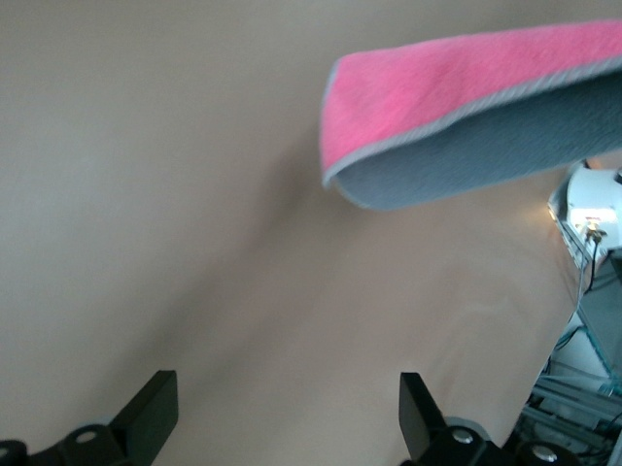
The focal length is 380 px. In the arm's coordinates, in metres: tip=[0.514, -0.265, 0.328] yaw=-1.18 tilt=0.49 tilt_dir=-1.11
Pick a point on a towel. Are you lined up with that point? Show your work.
Towel: at (431, 120)
Spot straight below the gripper: (177, 276)
Offset right in the picture ≈ 0.127 m
Offset up in the picture ≈ 0.134 m
Picture right, in the arm's axes = (cos(yaw), sin(yaw)) = (cos(-1.18), sin(-1.18)) = (0.381, -0.925)
Picture up, in the arm's axes = (-sin(yaw), cos(yaw)) = (0.925, 0.381)
Move = offset right × picture right + offset up × picture up = 0.127 × (0.381, -0.925) + 0.134 × (0.925, 0.381) = (0.172, -0.066) m
Target = tip + move = (0.514, -0.265) + (0.172, -0.066) = (0.686, -0.331) m
Length of the move = √(0.172² + (-0.066)²) = 0.184 m
Lined up (within 0.02 m)? 0.184 ≥ 0.02, so no
